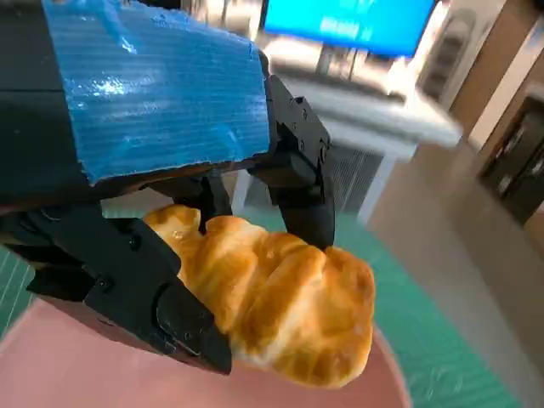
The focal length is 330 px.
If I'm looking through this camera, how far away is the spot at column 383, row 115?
About 1015 millimetres from the camera.

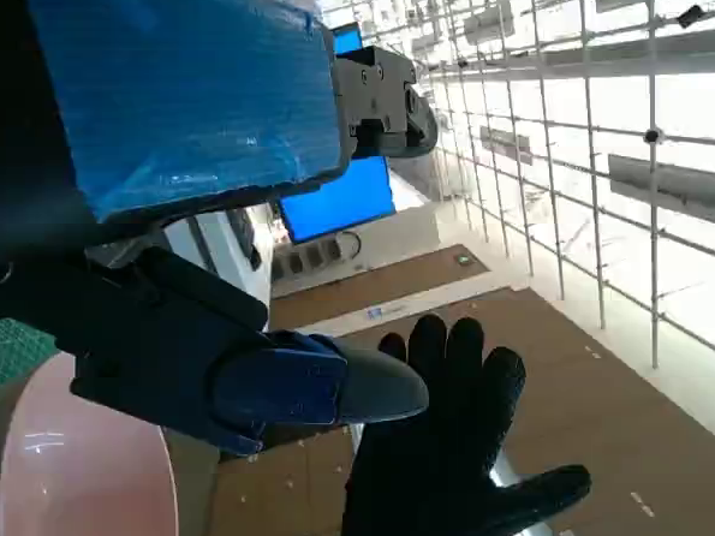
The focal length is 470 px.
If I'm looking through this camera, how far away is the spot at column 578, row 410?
About 2365 millimetres from the camera.

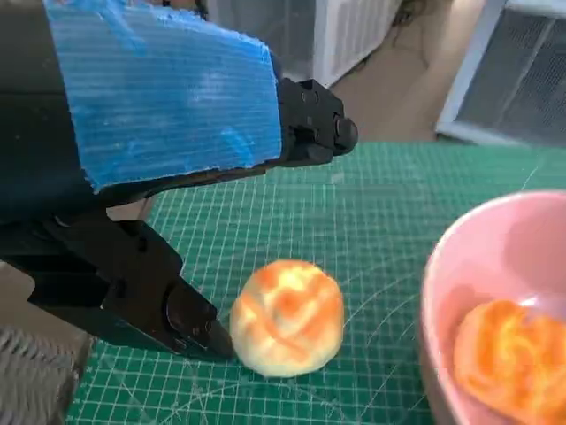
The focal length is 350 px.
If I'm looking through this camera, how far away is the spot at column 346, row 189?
About 355 millimetres from the camera.

